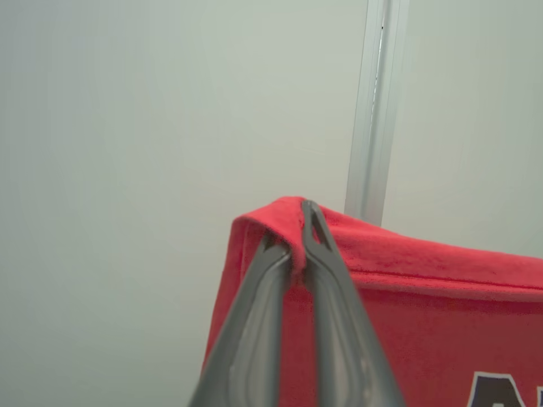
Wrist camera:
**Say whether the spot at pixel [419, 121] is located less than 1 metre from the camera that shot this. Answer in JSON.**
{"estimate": true}

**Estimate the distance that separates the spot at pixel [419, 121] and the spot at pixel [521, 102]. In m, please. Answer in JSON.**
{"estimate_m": 0.215}

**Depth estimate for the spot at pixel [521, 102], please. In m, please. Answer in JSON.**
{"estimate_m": 0.455}

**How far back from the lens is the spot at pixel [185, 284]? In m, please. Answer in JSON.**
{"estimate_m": 0.415}

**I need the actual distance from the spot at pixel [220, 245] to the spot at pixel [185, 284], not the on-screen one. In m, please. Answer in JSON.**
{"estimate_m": 0.076}

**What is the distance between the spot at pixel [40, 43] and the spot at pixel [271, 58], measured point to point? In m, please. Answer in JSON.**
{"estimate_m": 0.313}

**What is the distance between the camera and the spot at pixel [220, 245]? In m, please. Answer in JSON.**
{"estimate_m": 0.420}

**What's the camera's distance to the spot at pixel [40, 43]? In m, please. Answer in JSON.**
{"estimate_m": 0.362}

